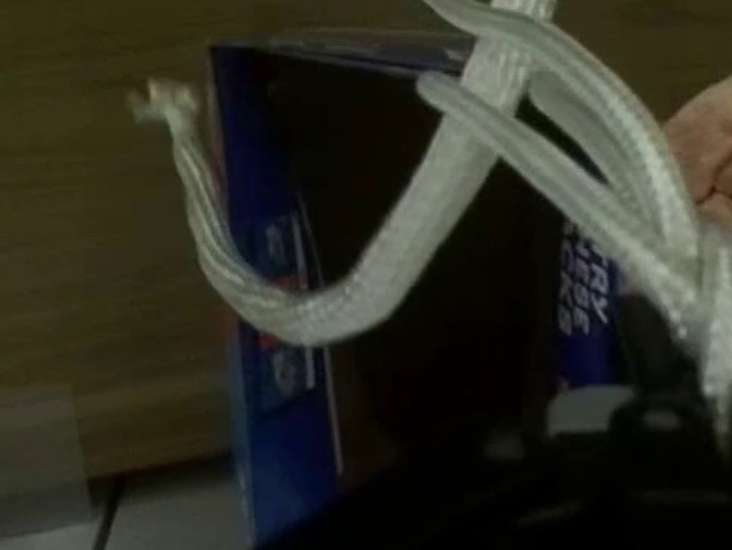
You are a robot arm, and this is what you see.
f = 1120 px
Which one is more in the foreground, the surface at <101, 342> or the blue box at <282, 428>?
blue box at <282, 428>
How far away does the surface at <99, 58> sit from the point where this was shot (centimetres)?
65.0
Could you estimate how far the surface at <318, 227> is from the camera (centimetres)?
53.6
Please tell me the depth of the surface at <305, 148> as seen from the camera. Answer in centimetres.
52.0
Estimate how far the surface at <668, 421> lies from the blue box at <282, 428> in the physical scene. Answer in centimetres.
38.0
